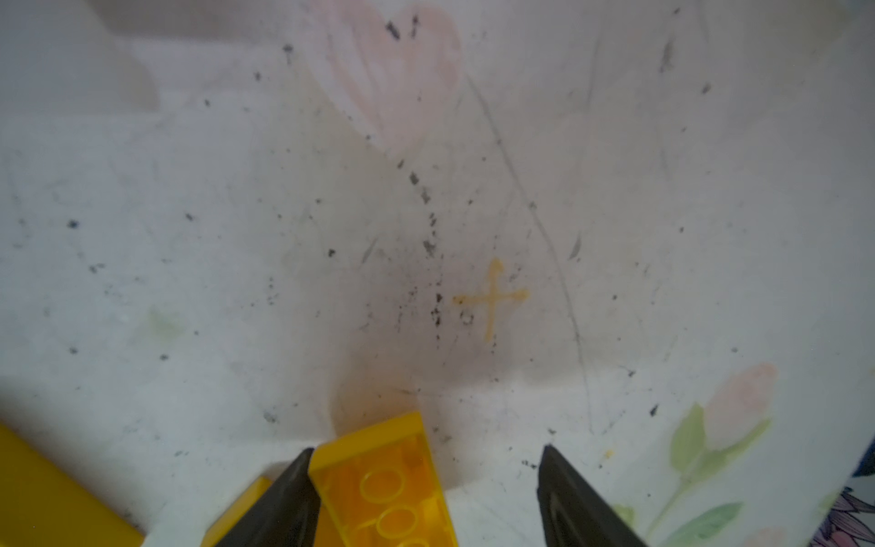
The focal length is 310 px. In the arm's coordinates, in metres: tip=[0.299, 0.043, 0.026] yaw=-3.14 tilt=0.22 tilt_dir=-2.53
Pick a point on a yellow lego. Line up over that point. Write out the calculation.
Yellow lego: at (372, 472)
Going straight down, the gripper lands at: (432, 458)
Error right in the picture ≈ -0.018 m
Error up in the picture ≈ 0.007 m, ignoring height (the point only appears below the landing spot because of the viewpoint)
Picture right, in the arm's axes = (cos(yaw), sin(yaw)) = (cos(-3.14), sin(-3.14)) = (-1.000, -0.002)
Picture up, in the arm's axes = (-sin(yaw), cos(yaw)) = (0.002, -1.000)
Move = error right * picture right + error up * picture up = -0.018 * (-1.000, -0.002) + 0.007 * (0.002, -1.000) = (0.018, -0.007) m
Target = tip + move = (0.299, 0.043) + (0.018, -0.007) = (0.317, 0.036) m
Distance to move = sqrt(0.018^2 + (-0.007)^2) = 0.019 m
Lined up before the move (within 0.02 m)? 0.019 < 0.02, so yes
